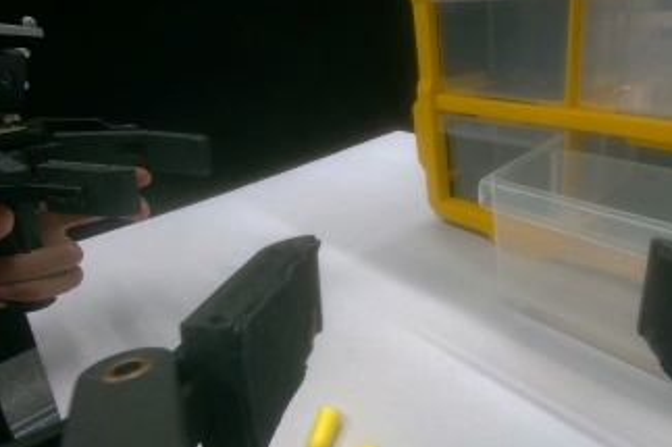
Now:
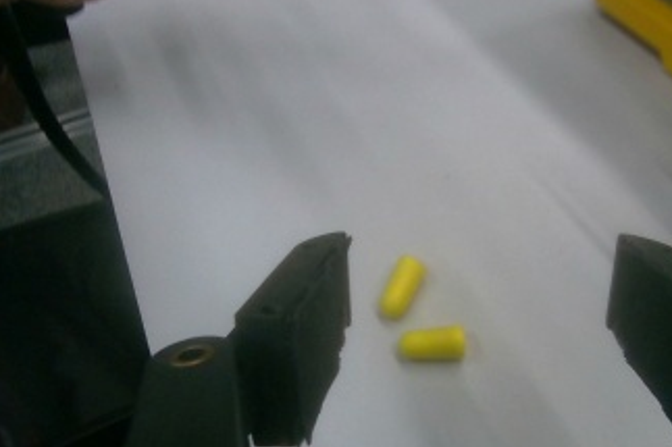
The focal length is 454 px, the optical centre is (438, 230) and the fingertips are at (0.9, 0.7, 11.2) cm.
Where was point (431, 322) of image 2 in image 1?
out of view
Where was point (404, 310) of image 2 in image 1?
out of view
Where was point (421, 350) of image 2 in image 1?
out of view
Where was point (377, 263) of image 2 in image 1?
[302, 422]
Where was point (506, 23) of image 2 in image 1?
[380, 242]
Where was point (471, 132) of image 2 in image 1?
[365, 314]
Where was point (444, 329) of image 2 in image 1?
out of view
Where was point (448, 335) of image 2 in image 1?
out of view
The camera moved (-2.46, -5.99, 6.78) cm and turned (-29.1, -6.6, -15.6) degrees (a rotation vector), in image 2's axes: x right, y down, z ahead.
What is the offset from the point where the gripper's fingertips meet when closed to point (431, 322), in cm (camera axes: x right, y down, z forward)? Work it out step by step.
Match in image 1: out of view, so can't triangulate
Estimated depth: about 18.0 cm
Right of the camera = (x - centre x) * depth / focal length = (431 - 438) * 18.0 / 454 = -0.3 cm
Down from the camera = (y - centre y) * depth / focal length = (322 - 230) * 18.0 / 454 = 3.6 cm
From the fingertips = (right, down, depth) - fingertips = (-0.3, 3.6, 18.0) - (0.9, 0.7, 11.2) = (-1.2, 2.9, 6.8) cm
Between the fingers? no
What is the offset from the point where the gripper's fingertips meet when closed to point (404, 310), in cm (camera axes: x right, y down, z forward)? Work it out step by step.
Match in image 1: out of view, so can't triangulate
Estimated depth: about 17.6 cm
Right of the camera = (x - centre x) * depth / focal length = (404 - 438) * 17.6 / 454 = -1.3 cm
Down from the camera = (y - centre y) * depth / focal length = (310 - 230) * 17.6 / 454 = 3.1 cm
From the fingertips = (right, down, depth) - fingertips = (-1.3, 3.1, 17.6) - (0.9, 0.7, 11.2) = (-2.2, 2.4, 6.4) cm
Between the fingers? no
